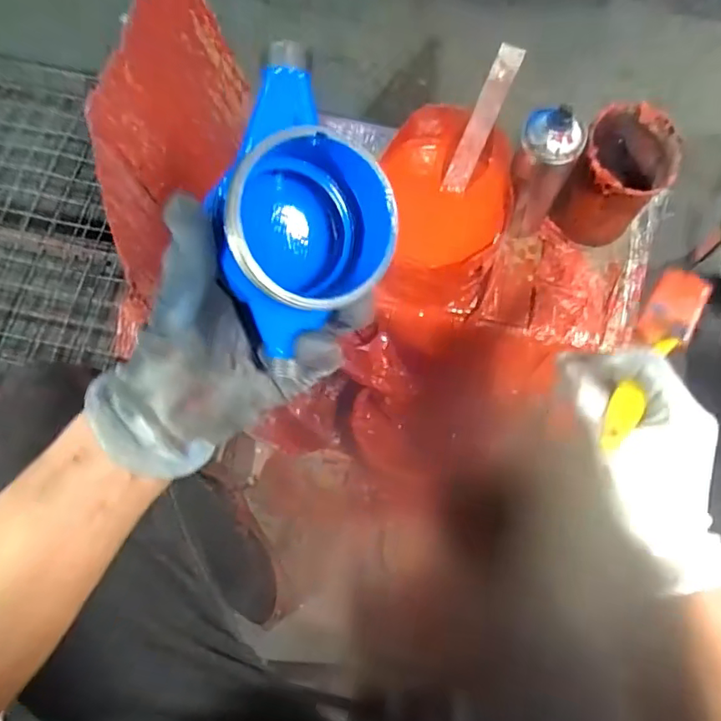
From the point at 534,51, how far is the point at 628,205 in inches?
24.70

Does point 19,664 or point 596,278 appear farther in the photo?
point 596,278

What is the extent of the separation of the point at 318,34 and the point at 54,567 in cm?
109.1

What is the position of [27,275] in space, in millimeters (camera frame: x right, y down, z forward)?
(-519, -133, 854)

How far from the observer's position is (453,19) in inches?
41.79

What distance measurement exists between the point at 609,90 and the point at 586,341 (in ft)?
2.39

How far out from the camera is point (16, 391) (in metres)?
0.37

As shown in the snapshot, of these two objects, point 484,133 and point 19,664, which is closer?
point 19,664

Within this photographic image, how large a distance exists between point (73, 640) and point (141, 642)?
43 mm

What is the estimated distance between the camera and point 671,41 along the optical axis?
3.723 feet

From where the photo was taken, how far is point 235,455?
830 millimetres

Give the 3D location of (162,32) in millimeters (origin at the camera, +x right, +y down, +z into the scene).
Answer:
(-206, -341, 569)

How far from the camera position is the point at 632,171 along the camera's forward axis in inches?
25.76

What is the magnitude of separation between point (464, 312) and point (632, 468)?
32.6 cm

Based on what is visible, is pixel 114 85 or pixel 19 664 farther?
pixel 114 85

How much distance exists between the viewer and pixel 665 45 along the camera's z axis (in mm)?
1139

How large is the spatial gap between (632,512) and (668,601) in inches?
2.15

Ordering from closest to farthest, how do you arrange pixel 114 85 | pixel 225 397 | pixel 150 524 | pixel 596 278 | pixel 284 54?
pixel 284 54
pixel 225 397
pixel 150 524
pixel 114 85
pixel 596 278

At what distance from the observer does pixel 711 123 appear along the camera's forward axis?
1139mm

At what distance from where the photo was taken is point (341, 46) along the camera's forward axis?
3.496ft

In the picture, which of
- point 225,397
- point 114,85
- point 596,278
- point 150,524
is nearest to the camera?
point 225,397

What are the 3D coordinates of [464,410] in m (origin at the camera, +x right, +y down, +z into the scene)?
(0.144, 0.069, 0.756)

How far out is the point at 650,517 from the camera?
0.34m
